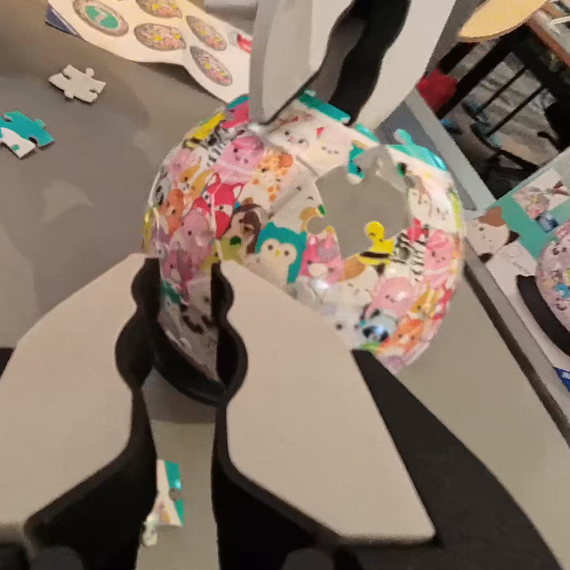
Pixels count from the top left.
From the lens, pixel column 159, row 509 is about 178 millimetres away.
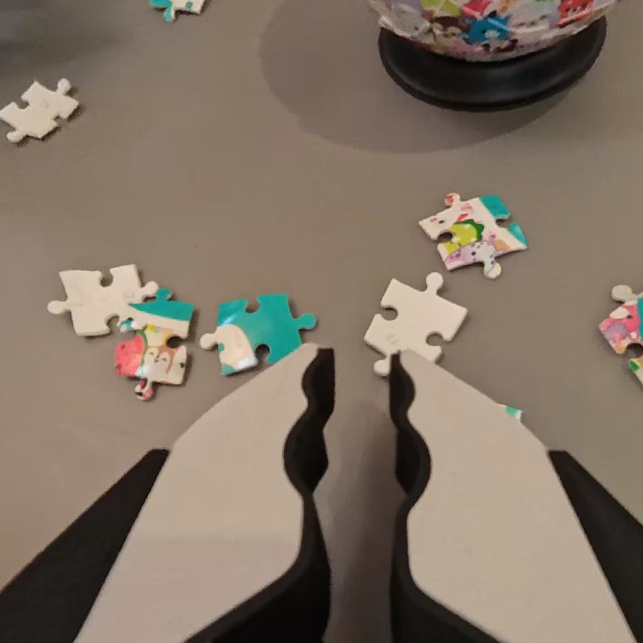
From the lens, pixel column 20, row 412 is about 194 millimetres away.
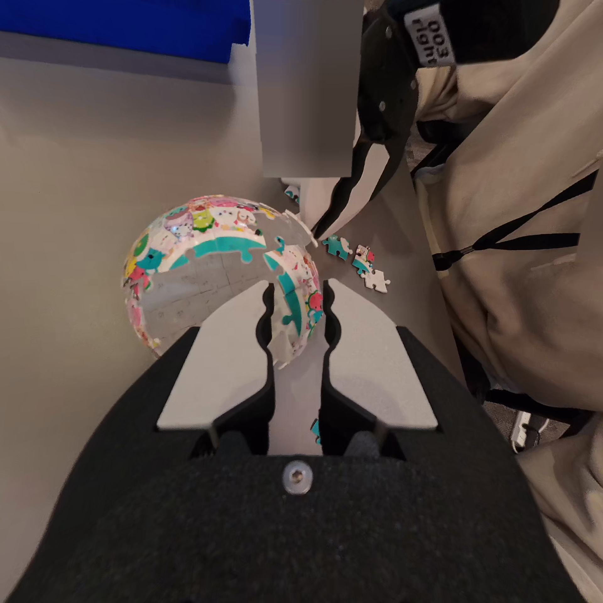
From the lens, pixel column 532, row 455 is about 283 millimetres away.
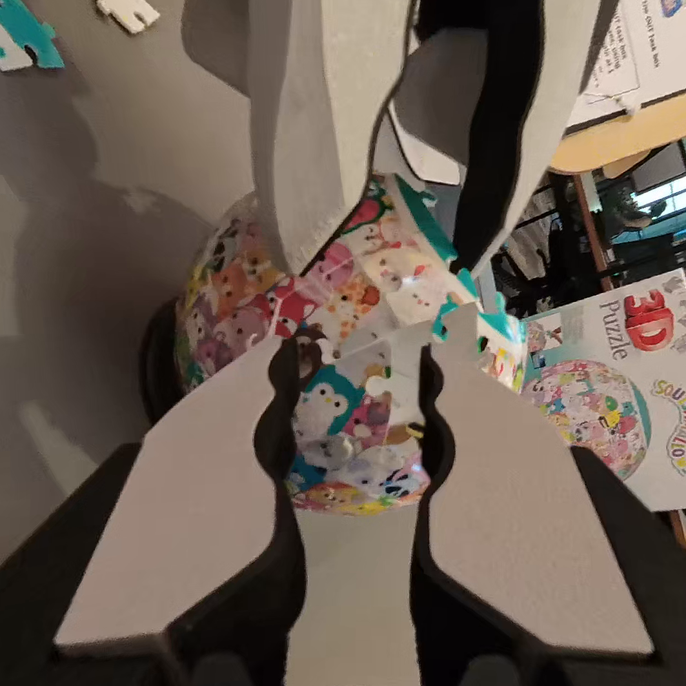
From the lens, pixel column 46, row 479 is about 163 millimetres away.
